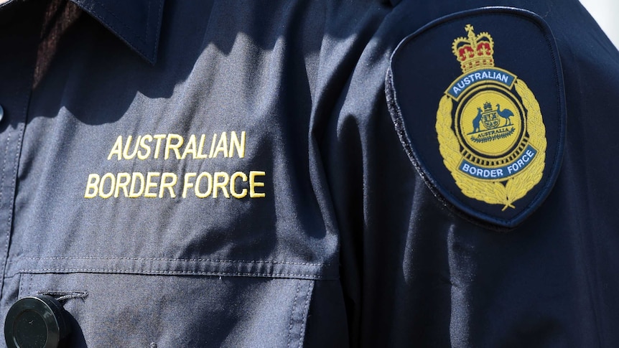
distance from the badge gold wreath located at column 486, row 186 to the oval embroidered badge located at column 482, row 110? In centimeters, please.
Answer:
3.6 cm
What distance is the badge gold wreath located at column 486, row 186 from the camera at? In centimeters, please.
Answer:
45.3 cm
How far does the surface at column 219, row 139 lie from the point of view of this shot? In centimeters, please.
Answer:
48.8 cm
Estimate the distance between the camera and the oval embroidered badge located at column 482, row 110. In centimeters, please.
Answer:
45.6 cm
The surface at column 319, row 217 is less than 30 cm from camera, true?
Answer:
No
From where this photo was taken, how far away is the surface at column 462, row 120? In centimeters, please.
Answer:
45.5 cm
Please tell me the depth of the surface at column 461, row 189 as seen from the camera. In centimeters, please.
Answer:
45.1 cm
